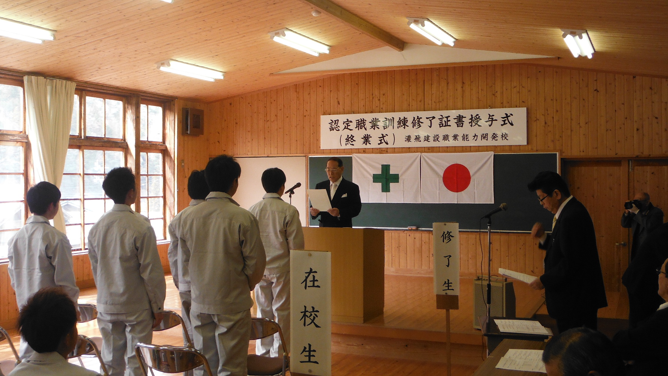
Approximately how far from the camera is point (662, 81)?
6.84m

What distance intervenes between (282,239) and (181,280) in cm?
90

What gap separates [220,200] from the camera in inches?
107

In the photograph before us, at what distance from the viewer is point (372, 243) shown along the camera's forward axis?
4.78 metres

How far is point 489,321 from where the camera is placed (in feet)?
9.35

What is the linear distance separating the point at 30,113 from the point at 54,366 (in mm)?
5833

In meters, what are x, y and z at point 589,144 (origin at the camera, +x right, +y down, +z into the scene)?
(3.45, -0.59, 7.19)

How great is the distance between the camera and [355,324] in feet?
15.7

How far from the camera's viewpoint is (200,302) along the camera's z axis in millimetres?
2702

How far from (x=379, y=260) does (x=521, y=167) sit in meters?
3.50

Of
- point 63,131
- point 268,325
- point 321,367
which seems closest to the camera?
point 321,367

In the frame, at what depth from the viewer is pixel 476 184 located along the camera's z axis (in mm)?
7681

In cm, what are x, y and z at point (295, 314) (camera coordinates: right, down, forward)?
(-16, 53, 221)

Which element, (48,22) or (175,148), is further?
(175,148)

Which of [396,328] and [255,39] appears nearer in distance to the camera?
[396,328]

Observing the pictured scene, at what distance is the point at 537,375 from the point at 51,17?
517 centimetres

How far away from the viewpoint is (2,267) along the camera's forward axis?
6.06 meters

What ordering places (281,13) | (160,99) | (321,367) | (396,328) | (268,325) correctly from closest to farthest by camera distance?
1. (321,367)
2. (268,325)
3. (396,328)
4. (281,13)
5. (160,99)

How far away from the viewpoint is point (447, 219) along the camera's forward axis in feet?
25.7

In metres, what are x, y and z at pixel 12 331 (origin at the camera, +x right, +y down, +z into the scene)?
(-3.60, 1.61, 5.80)

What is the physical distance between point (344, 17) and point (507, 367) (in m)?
4.75

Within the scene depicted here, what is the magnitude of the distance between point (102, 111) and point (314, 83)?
3319 mm
